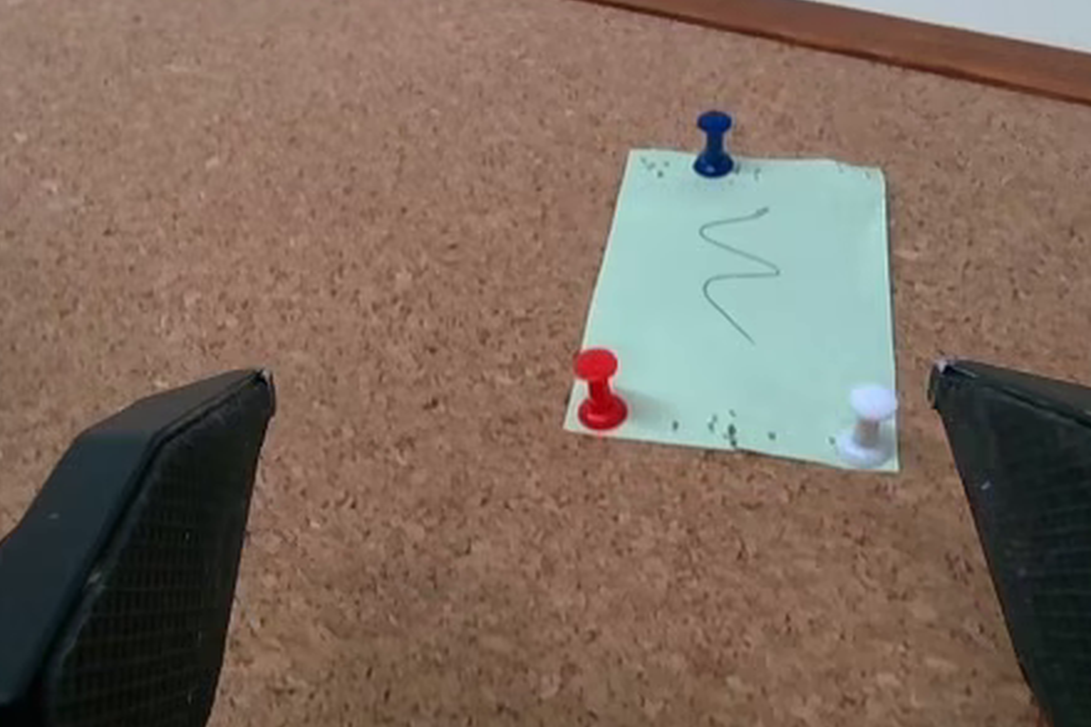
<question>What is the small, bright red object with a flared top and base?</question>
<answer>It is a red push pin.</answer>
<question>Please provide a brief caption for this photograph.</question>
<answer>A robotic gripper is positioned before a sheet of paper fastened to a cork surface.</answer>
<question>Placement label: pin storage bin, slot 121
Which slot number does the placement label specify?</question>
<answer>Slot 121.</answer>
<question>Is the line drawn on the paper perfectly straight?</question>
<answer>No, the line drawn on the paper is wavy rather than straight.</answer>
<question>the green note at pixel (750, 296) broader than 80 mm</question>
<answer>no</answer>
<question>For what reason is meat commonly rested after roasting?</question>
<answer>Resting allows the juices to redistribute, so that less liquid is lost when the meat is carved.</answer>
